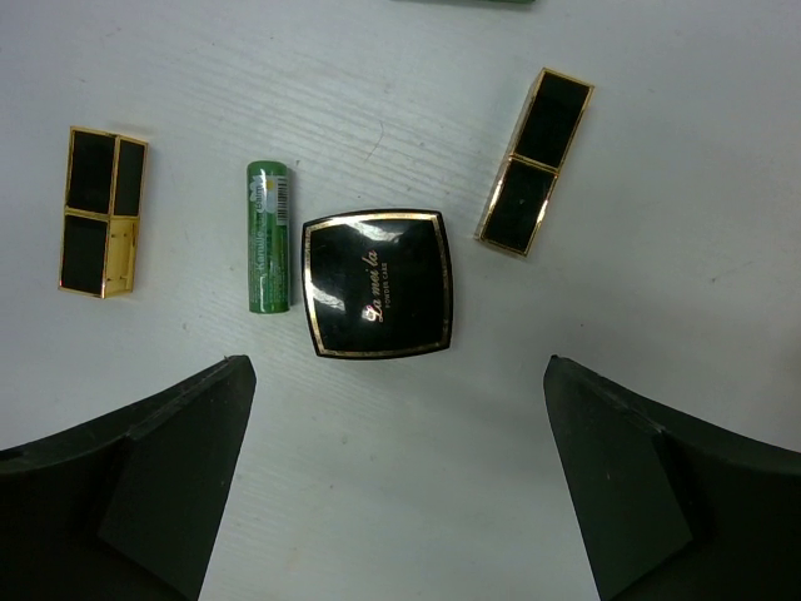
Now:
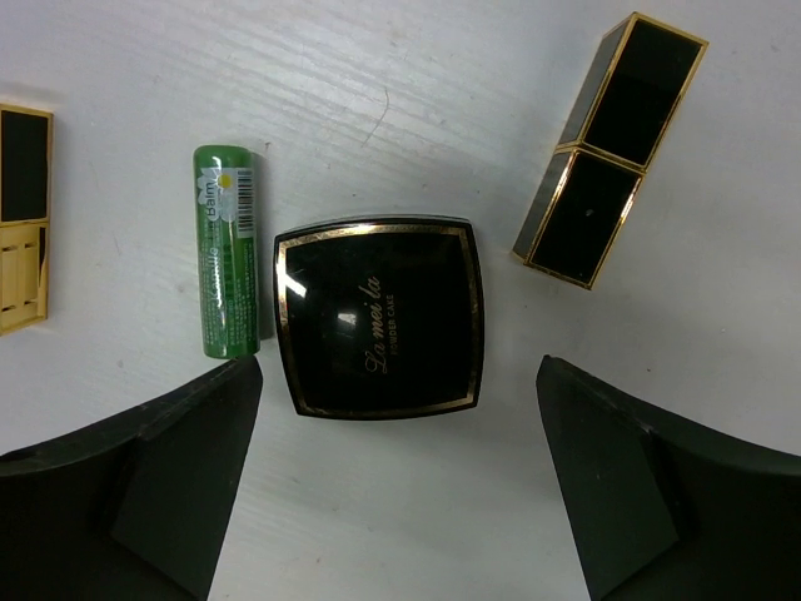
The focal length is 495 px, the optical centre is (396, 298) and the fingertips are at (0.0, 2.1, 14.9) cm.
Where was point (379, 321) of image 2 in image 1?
[377, 282]
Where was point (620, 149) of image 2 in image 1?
[540, 157]
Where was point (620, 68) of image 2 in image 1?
[536, 104]
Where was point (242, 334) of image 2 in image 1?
[277, 295]
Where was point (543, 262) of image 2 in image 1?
[491, 237]
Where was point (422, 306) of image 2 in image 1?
[407, 271]
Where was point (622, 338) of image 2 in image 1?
[558, 298]
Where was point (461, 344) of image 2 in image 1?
[435, 299]
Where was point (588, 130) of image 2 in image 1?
[517, 145]
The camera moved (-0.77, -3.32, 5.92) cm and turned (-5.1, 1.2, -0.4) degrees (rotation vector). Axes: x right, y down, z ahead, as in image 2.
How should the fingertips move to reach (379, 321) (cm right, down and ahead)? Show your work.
In image 1: (377, 282)
Lens distortion: small
With the camera's turn undone = (377, 282) rotated by (5.1, -1.2, 0.4) degrees = (367, 237)
Disparity in y = 237 - 321 = -84 px
Pixels from centre = 237 - 298 = -61 px
Depth = (focal length * move down - pixels from centre * move ahead) / disparity = (495 * (-3.32) - (-61) * 5.92) / (-84) = (-1643.4 - (-361.12)) / (-84) = -1282.28 / (-84) = 15.3 cm
Right of the camera = (x - centre x) * depth / focal length = (379 - 396) * 15.3 / 495 = -0.5 cm
Down from the camera = (y - centre y) * depth / focal length = (321 - 298) * 15.3 / 495 = 0.7 cm
Offset = (right, down, depth) - fingertips = (-0.5, 0.7, 15.3) - (0.0, 2.1, 14.9) = (-0.5, -1.4, 0.4) cm
Is that point where the fingertips would close? maybe
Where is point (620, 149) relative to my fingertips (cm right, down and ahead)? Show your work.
In image 1: (540, 157)
Lens distortion: small
With the camera's turn undone = (540, 157) rotated by (5.1, -1.2, 0.4) degrees = (534, 110)
Disparity in x = 534 - 620 = -86 px
Pixels from centre = 534 - 396 = 138 px
Depth = (focal length * move right - pixels from centre * move ahead) / disparity = (495 * (-0.77) - 138 * 5.92) / (-86) = (-381.15 - 816.96) / (-86) = -1198.11 / (-86) = 13.9 cm
Right of the camera = (x - centre x) * depth / focal length = (620 - 396) * 13.9 / 495 = 6.3 cm
Down from the camera = (y - centre y) * depth / focal length = (149 - 298) * 13.9 / 495 = -4.2 cm
Offset = (right, down, depth) - fingertips = (6.3, -4.2, 13.9) - (0.0, 2.1, 14.9) = (6.3, -6.3, -1.0) cm
Is that point where the fingertips would close? no
